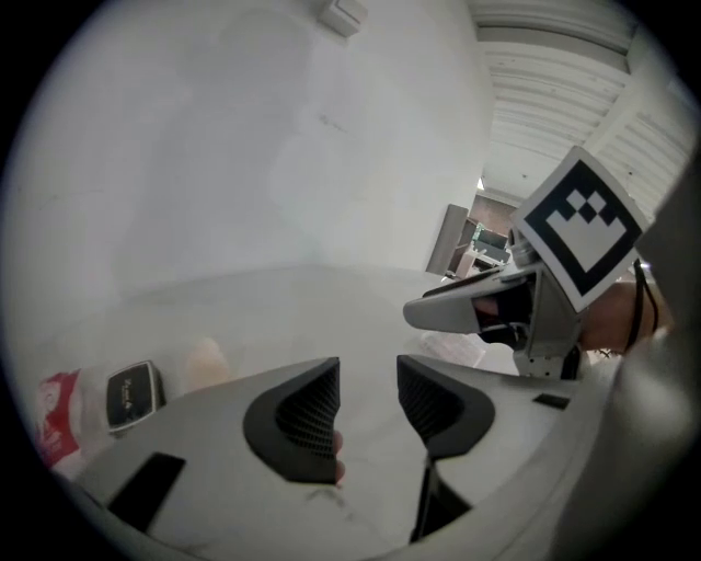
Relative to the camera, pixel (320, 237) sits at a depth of 15.0 inches.
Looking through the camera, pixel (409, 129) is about 16.2 inches away.
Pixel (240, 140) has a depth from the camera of 7.2 inches.
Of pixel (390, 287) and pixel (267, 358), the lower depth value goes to pixel (267, 358).
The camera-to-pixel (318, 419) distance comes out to 2.9 inches.
